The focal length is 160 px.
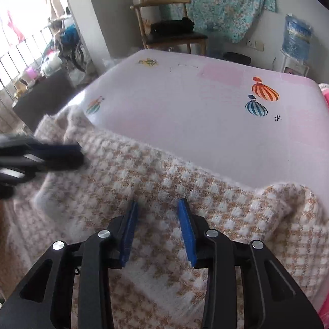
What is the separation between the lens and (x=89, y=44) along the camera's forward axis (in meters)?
1.04

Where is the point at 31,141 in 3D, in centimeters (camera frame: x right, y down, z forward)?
(-14.3, -2.5, 12.1)

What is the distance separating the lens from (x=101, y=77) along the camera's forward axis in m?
0.36

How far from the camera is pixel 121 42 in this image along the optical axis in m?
1.10

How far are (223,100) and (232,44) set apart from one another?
4.527 ft

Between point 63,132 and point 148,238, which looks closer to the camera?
point 148,238

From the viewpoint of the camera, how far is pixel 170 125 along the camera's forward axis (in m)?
0.22

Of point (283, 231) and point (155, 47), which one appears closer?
point (283, 231)

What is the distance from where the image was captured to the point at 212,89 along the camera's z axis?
0.858 feet

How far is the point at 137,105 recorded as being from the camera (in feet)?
0.84

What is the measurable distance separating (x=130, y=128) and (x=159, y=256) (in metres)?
0.18

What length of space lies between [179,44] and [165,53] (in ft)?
1.89

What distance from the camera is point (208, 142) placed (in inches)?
7.73

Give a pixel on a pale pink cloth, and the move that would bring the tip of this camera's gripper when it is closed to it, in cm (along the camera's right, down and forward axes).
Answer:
(196,122), offset (5.3, -10.0, 9.1)

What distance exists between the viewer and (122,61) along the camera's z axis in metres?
0.40

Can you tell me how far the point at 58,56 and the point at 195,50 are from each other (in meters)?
1.22

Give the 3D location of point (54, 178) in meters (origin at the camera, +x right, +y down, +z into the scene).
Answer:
(-0.126, 0.015, 0.145)

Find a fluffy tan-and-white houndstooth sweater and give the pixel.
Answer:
[158,192]

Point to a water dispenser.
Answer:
(295, 43)

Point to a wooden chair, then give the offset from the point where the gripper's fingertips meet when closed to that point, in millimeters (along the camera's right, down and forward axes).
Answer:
[175, 38], offset (85, -826, 602)

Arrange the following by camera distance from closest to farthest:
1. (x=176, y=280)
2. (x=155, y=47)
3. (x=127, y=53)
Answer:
(x=176, y=280) < (x=155, y=47) < (x=127, y=53)
